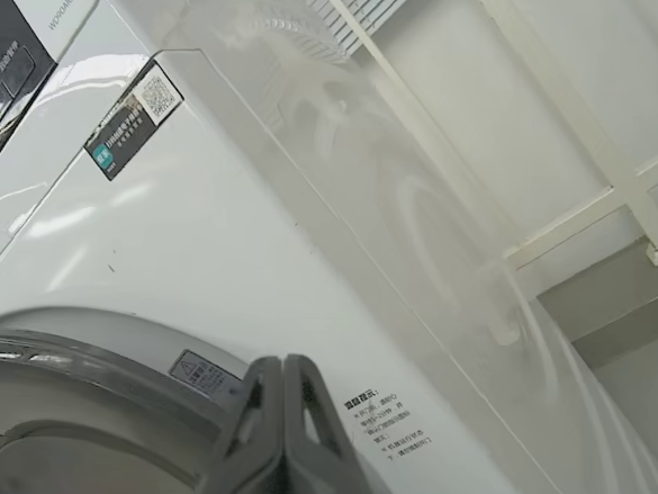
Which is closer to where the photo was taken from, point 195,334 or point 330,132?
1) point 330,132 2) point 195,334
2) point 195,334
Point 497,394 is how far from the camera?
1) 120 mm 2) 209 mm 3) 363 mm
3) 363 mm
quick q: point 115,357 under 210 mm from the cam?
1) Yes 2) No
2) No
